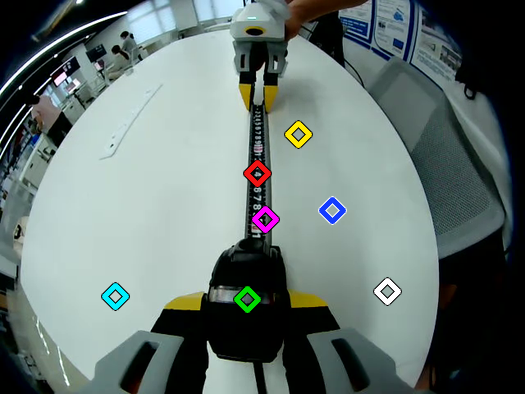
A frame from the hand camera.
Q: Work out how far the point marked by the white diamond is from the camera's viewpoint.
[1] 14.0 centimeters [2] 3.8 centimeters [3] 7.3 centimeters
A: 1
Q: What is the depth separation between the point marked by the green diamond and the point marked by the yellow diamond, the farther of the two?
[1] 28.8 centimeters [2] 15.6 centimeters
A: 2
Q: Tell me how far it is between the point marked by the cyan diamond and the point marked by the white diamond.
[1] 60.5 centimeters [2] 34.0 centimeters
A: 2
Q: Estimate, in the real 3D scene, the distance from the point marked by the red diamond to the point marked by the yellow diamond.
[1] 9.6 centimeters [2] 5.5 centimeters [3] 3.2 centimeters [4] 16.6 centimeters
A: 1
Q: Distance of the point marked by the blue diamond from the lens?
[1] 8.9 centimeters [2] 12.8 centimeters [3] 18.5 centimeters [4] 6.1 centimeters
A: 3
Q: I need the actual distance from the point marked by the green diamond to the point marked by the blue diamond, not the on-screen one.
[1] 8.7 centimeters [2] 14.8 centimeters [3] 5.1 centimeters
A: 2
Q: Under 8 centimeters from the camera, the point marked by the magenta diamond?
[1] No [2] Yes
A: 1
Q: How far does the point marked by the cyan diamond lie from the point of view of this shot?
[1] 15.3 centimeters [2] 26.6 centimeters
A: 1
